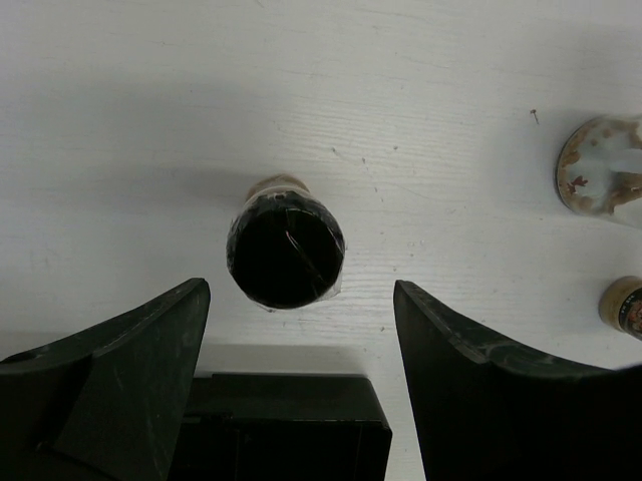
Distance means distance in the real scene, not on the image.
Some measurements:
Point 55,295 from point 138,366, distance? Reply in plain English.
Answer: I get 18 centimeters.
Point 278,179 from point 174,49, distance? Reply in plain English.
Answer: I get 9 centimeters.
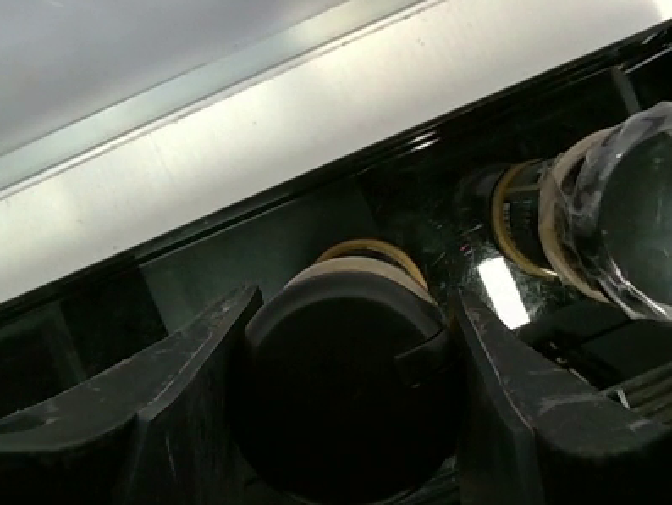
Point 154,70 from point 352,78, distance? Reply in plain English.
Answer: I get 7 centimeters.
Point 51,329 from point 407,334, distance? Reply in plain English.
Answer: I get 16 centimeters.
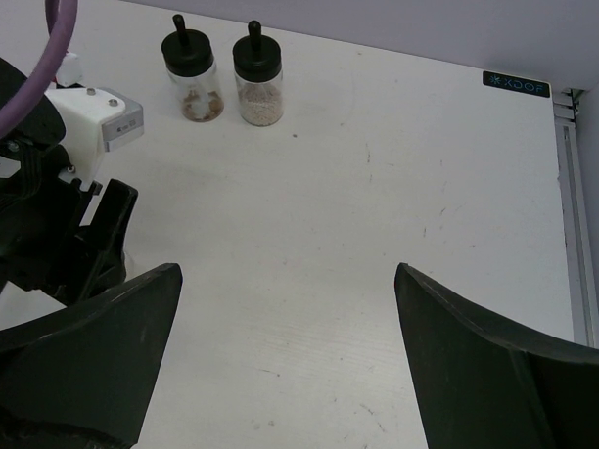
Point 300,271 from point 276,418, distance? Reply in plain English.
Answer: I get 17 centimeters.
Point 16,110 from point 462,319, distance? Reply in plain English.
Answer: I get 19 centimeters.
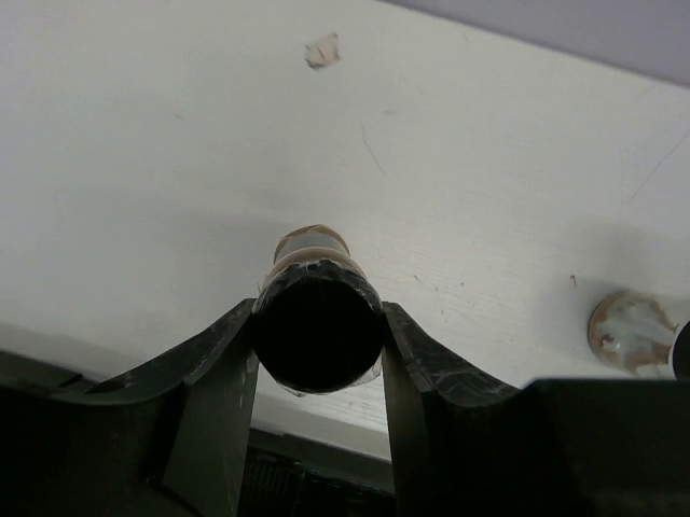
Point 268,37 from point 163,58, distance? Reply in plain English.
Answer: I get 9 centimeters.
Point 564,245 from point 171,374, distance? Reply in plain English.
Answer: I get 33 centimeters.
